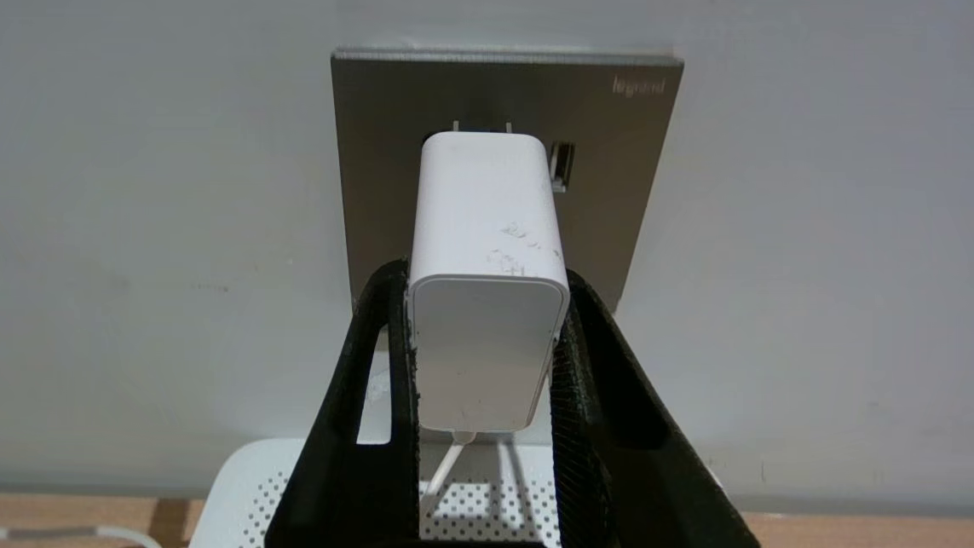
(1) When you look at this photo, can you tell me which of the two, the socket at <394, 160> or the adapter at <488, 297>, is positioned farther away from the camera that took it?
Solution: the socket
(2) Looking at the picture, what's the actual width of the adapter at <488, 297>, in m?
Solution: 0.029 metres
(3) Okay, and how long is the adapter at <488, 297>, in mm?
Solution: 70 millimetres
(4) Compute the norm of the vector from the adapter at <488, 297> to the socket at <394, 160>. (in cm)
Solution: 6.0 centimetres
